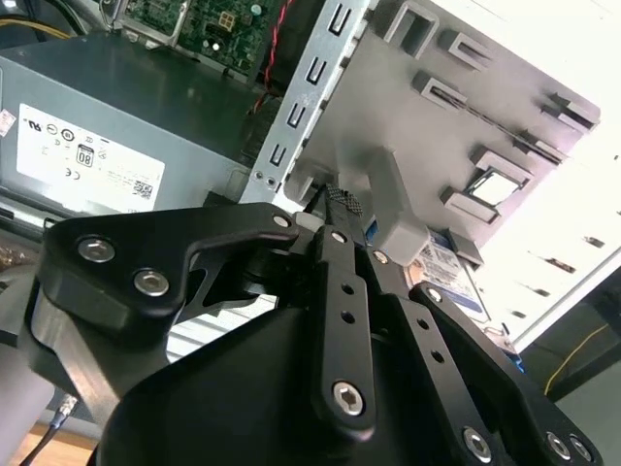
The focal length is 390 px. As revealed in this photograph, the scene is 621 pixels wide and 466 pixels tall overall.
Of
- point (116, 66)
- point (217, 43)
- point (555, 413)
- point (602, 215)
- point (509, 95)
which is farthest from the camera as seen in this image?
point (602, 215)

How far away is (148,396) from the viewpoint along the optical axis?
0.191ft

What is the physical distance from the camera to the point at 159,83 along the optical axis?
0.807 feet

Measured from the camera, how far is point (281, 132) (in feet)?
0.607

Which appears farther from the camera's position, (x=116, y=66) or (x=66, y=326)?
(x=116, y=66)

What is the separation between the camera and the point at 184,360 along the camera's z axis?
0.224ft

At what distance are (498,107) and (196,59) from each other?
0.851ft

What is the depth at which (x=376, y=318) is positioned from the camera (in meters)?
0.108

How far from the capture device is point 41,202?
22.6 cm

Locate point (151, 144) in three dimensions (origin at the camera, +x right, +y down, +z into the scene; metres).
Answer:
(-0.084, -0.046, 0.205)

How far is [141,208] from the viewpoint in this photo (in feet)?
0.745

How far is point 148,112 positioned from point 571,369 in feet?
6.926

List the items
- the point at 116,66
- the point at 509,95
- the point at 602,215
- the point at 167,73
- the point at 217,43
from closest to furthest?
the point at 116,66
the point at 167,73
the point at 217,43
the point at 509,95
the point at 602,215

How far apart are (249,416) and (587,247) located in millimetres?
472

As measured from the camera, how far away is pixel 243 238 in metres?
0.101

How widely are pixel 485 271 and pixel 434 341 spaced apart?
1.265 ft

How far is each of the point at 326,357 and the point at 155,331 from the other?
0.033 metres

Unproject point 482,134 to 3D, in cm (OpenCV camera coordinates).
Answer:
(15.7, -8.7, 34.6)

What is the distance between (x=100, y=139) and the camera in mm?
205

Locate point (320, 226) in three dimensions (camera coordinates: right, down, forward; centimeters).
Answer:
(0.4, -0.1, 13.1)

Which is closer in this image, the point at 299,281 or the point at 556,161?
the point at 299,281

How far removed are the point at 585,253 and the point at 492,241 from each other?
108 mm

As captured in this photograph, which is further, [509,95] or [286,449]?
[509,95]
